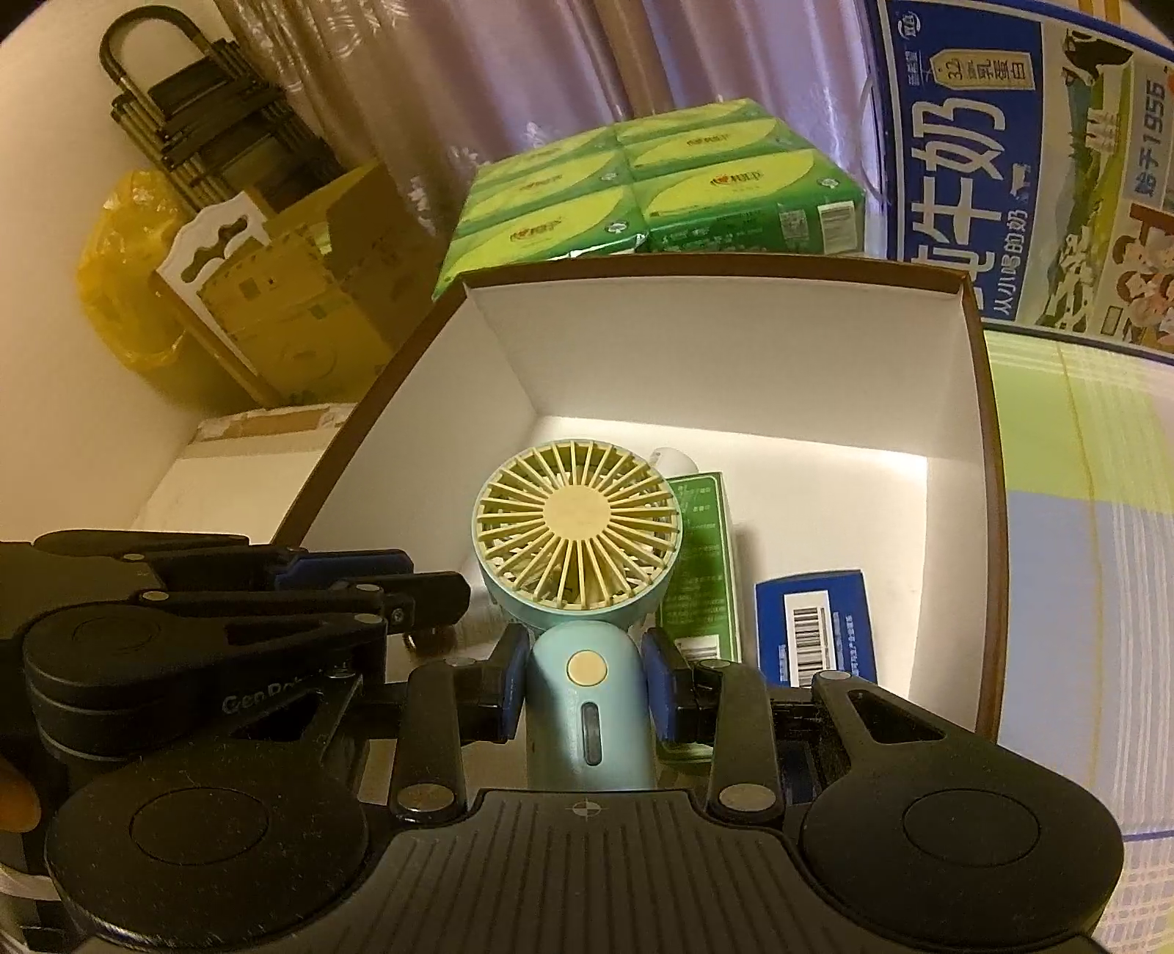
The span of the small fan at pixel (577,525) from edge to edge is fifty-four millimetres.
Looking through the camera, the small fan at pixel (577,525) is about one hundred forty-four millimetres away.
The straight-line distance between the small fan at pixel (577,525) and the green carton at pixel (797,200) is two hundred thirty-nine millimetres.
